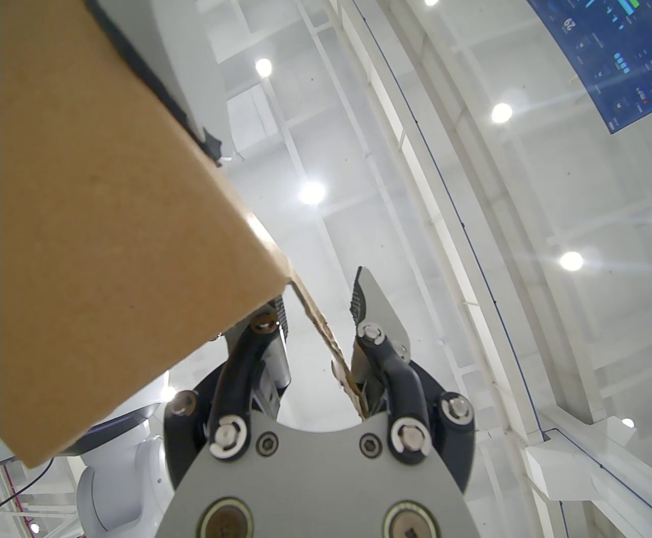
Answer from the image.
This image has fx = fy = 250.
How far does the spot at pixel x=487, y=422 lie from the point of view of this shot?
455.9 centimeters
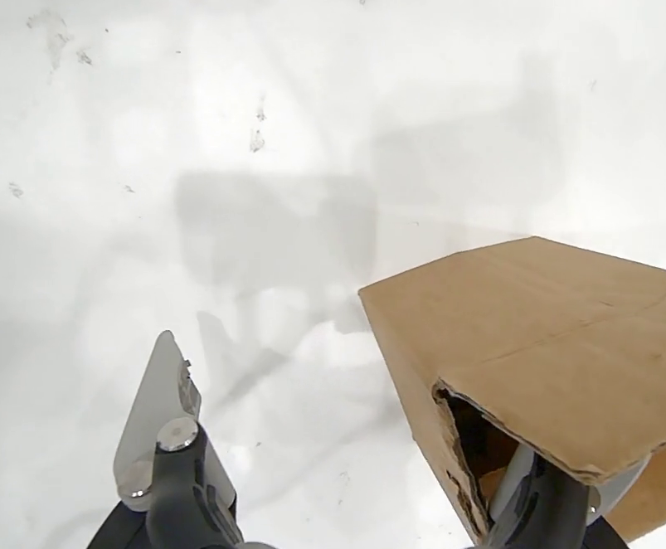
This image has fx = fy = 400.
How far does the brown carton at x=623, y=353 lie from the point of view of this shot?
7.4 centimeters
